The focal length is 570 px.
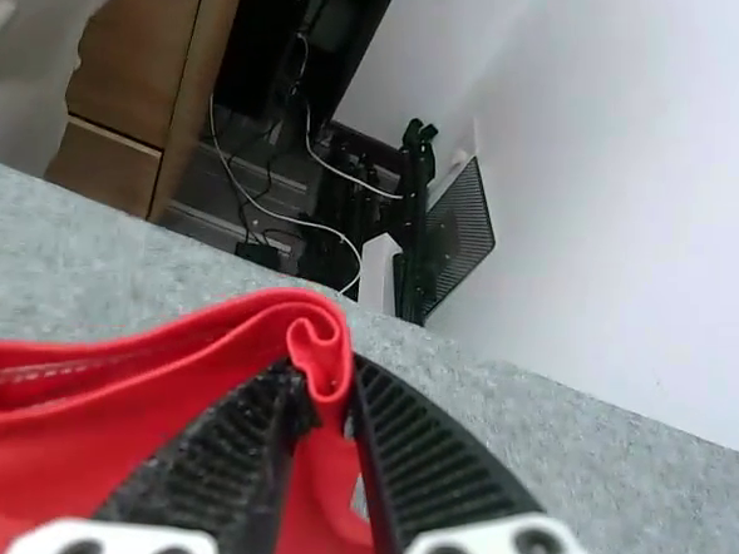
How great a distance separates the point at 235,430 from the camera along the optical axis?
0.331 feet

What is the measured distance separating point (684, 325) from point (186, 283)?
1.236ft

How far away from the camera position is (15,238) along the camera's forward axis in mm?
267

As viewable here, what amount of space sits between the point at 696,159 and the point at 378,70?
2.390 ft

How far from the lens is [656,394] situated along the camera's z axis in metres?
0.46

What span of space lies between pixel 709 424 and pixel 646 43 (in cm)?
37.5

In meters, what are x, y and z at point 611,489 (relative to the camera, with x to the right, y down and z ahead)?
(0.122, 0.107, 0.293)

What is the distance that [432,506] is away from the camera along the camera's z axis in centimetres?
8.6

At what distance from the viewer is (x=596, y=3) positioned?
0.66 meters

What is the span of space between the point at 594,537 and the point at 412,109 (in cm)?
93.2

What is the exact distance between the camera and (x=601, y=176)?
58.9 centimetres

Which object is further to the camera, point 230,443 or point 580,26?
point 580,26

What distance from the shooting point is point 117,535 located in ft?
0.24

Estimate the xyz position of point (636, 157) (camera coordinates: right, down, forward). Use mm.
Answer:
(254, -114, 548)

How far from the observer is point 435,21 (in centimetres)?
98.2

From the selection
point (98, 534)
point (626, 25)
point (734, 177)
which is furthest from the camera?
point (626, 25)

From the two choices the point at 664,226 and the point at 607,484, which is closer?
the point at 607,484
